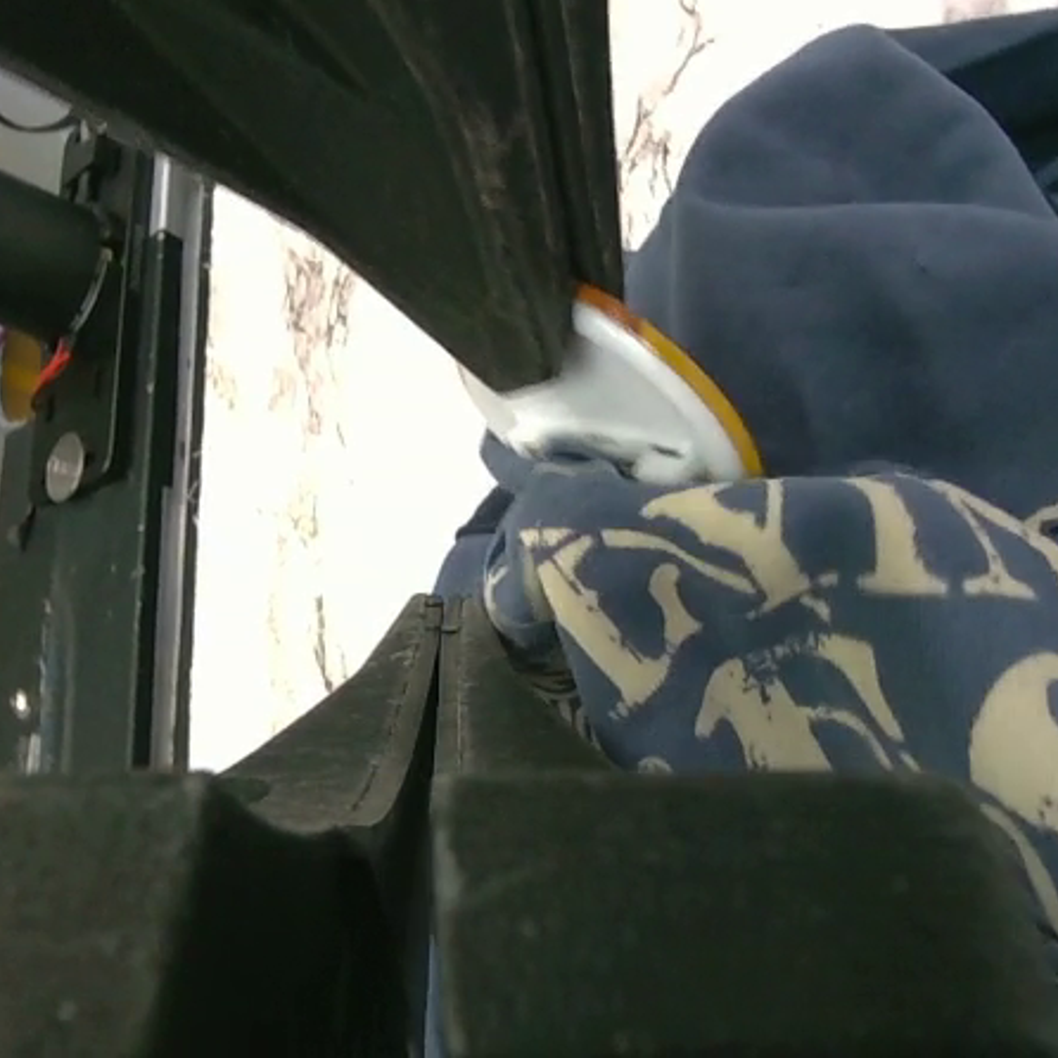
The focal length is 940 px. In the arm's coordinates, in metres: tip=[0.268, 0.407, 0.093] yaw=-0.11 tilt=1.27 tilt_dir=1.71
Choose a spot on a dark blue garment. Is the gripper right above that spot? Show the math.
Dark blue garment: at (969, 345)
Going straight down, the gripper lands at: (674, 663)
Gap right in the picture: about 0.080 m
Gap up in the picture: about 0.023 m
Picture right, in the arm's axes = (cos(yaw), sin(yaw)) = (cos(-0.11), sin(-0.11)) = (0.994, -0.110)
Picture up, in the arm's axes = (-sin(yaw), cos(yaw)) = (0.110, 0.994)
Move = gap right * picture right + gap up * picture up = 0.080 * (0.994, -0.110) + 0.023 * (0.110, 0.994) = (0.082, 0.014) m
New position = tip + move = (0.268, 0.407) + (0.082, 0.014) = (0.350, 0.421) m
Length of the move = sqrt(0.082^2 + 0.014^2) = 0.083 m
Lined up (within 0.02 m)? 0.083 >= 0.02, so no
